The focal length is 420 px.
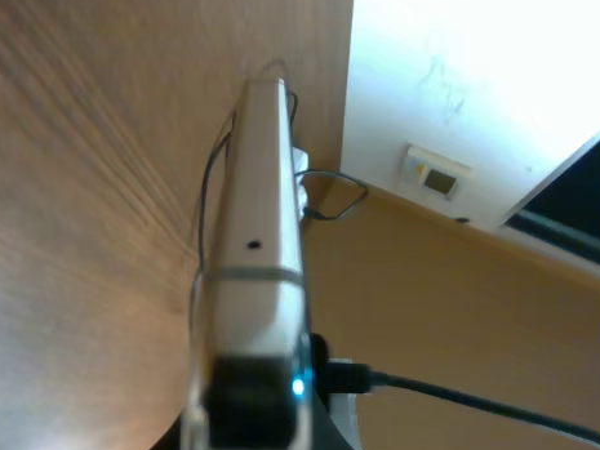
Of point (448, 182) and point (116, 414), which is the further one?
point (448, 182)

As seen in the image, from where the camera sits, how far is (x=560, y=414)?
2.730ft

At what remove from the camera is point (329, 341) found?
907 millimetres

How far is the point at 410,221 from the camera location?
1.033 meters

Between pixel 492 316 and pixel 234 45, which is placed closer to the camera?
pixel 234 45

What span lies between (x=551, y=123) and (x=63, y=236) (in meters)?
0.642

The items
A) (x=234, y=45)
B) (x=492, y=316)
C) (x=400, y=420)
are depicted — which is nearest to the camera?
(x=234, y=45)

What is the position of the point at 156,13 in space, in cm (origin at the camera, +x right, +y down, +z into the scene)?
(-9.2, -13.6, 26.1)

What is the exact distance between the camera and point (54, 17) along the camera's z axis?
7.83 inches

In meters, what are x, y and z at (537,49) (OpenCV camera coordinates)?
(0.287, -0.213, 0.532)

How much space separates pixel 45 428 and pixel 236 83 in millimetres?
365

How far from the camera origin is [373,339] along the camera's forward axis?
904 mm

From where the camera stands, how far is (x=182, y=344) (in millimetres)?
587

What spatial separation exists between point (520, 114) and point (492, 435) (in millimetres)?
593

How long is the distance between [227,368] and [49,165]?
23.1 centimetres

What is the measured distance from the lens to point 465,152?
77.6cm

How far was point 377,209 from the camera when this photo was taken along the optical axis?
1050mm

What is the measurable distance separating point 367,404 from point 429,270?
32.4cm

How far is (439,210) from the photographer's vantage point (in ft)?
3.325

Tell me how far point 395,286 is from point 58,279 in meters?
0.775

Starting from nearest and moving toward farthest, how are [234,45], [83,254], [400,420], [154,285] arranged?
[83,254] → [234,45] → [154,285] → [400,420]

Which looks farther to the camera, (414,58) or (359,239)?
(359,239)

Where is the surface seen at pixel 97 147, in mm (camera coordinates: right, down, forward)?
(-134, -51, 265)
